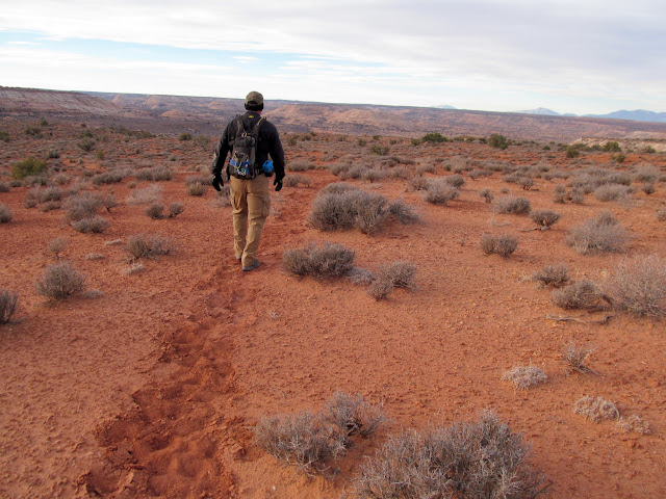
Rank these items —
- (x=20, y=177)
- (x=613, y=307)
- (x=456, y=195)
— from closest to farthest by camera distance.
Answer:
(x=613, y=307)
(x=456, y=195)
(x=20, y=177)

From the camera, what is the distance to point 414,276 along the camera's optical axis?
204 inches

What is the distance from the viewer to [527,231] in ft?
25.4

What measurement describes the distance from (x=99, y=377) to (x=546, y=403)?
11.4 ft

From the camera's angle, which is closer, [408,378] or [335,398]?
[335,398]

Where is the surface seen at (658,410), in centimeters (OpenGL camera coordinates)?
(240, -119, -291)

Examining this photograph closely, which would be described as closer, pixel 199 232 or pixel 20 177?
pixel 199 232

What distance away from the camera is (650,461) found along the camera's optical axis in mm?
2451

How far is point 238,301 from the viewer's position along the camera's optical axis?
4.70 metres

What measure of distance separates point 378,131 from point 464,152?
5488cm

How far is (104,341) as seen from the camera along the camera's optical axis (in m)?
3.64

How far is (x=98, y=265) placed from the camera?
18.1ft

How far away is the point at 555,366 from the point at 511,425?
1013 mm

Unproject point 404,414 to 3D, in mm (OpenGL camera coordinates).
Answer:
(519, -1201, -2875)

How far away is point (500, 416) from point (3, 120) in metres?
57.8

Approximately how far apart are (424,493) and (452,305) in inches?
119

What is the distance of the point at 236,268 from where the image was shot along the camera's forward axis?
5.72 metres

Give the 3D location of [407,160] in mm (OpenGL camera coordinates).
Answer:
(3669, 4388, -19469)

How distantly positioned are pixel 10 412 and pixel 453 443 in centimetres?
290

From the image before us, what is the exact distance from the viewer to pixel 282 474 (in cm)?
235

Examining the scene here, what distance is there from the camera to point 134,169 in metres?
15.9

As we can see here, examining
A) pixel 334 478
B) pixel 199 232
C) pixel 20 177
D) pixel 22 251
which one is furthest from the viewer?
pixel 20 177

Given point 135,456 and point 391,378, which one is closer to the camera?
point 135,456
